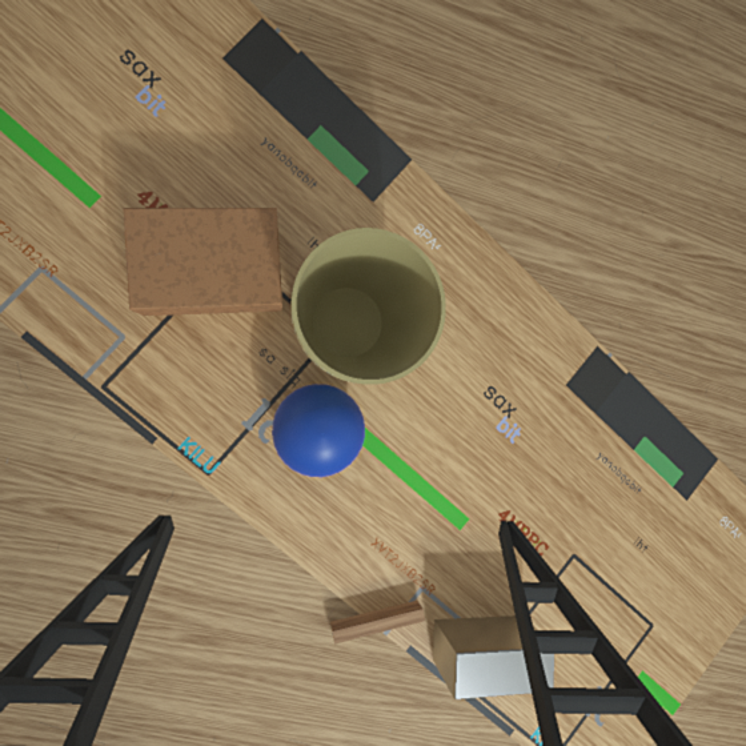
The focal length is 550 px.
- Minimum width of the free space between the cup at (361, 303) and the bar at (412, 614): 6in
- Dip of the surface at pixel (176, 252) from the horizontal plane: 0°
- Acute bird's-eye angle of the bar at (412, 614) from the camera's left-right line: 9°
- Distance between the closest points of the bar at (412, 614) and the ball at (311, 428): 4in
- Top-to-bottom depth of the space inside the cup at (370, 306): 4in
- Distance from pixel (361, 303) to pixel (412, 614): 8in
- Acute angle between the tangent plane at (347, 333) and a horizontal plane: 0°
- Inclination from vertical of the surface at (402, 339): 11°
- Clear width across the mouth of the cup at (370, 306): 3in
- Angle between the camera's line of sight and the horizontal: 80°
